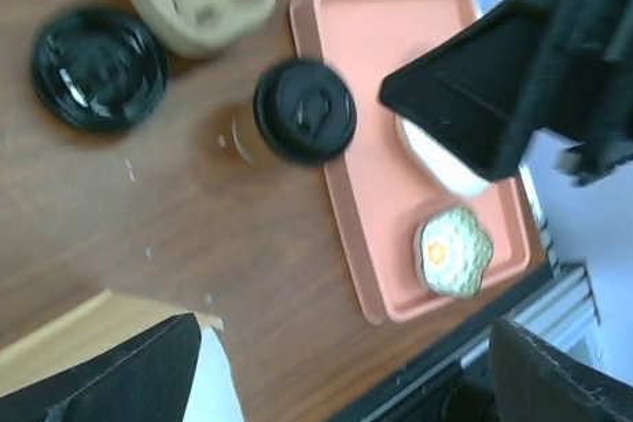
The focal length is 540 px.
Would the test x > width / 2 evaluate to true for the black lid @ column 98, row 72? no
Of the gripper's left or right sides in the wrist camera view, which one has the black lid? left
